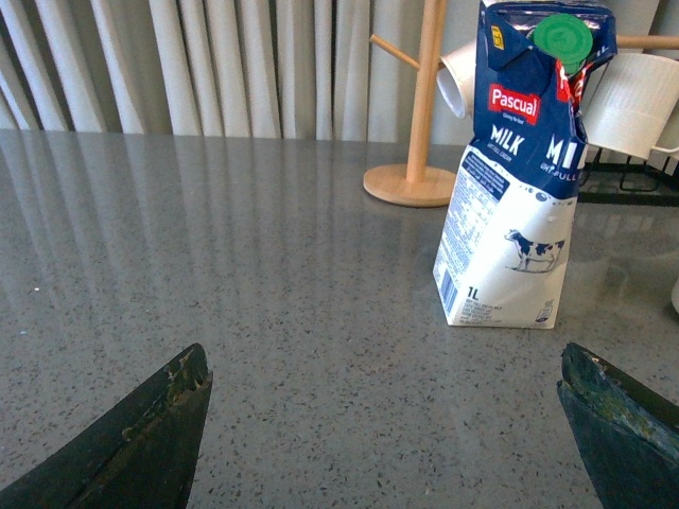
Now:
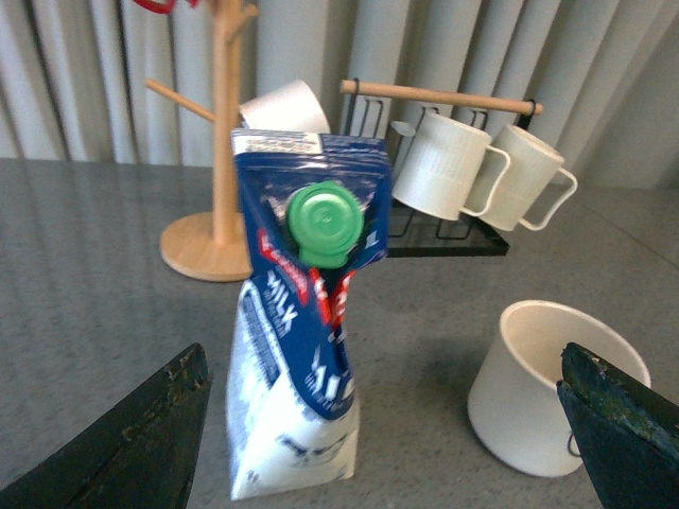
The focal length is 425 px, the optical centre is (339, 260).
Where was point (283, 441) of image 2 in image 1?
[511, 237]
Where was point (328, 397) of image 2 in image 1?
[564, 166]
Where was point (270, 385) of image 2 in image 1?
[497, 199]
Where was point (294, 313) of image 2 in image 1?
[520, 139]
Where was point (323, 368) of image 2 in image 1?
[560, 144]
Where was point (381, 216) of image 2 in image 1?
[608, 36]
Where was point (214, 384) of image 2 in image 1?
[422, 263]
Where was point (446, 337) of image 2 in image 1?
[638, 258]
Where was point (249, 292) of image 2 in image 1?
[471, 152]
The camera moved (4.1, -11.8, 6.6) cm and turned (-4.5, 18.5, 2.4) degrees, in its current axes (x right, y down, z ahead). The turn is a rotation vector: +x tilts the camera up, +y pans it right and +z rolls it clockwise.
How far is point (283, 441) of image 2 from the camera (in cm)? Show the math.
Same point in image 1: (511, 237)
Lens distortion: small
With the camera's turn undone = (511, 237) rotated by (4.5, -18.5, -2.4) degrees = (364, 202)
Disparity in y = 202 - 441 = -239 px
Pixels from centre = 202 - 260 = -58 px
Depth = (focal length * move down - pixels from centre * move ahead) / disparity = (425 * (-11.8) - (-58) * 6.6) / (-239) = (-5015 - (-382.8)) / (-239) = -4632.2 / (-239) = 19.4 cm
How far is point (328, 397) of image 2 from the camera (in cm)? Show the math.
Same point in image 1: (564, 166)
Lens distortion: small
With the camera's turn undone = (564, 166) rotated by (4.5, -18.5, -2.4) degrees = (408, 136)
Disparity in y = 136 - 397 = -261 px
Pixels from centre = 136 - 260 = -124 px
Depth = (focal length * move down - pixels from centre * move ahead) / disparity = (425 * (-11.8) - (-124) * 6.6) / (-261) = (-5015 - (-818.4)) / (-261) = -4196.6 / (-261) = 16.1 cm
